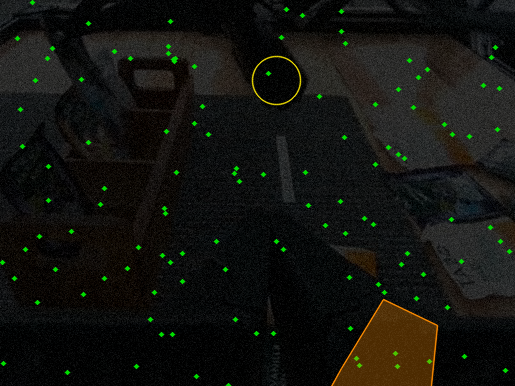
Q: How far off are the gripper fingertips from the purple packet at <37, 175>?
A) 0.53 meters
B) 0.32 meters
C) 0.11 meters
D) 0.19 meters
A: D) 0.19 meters
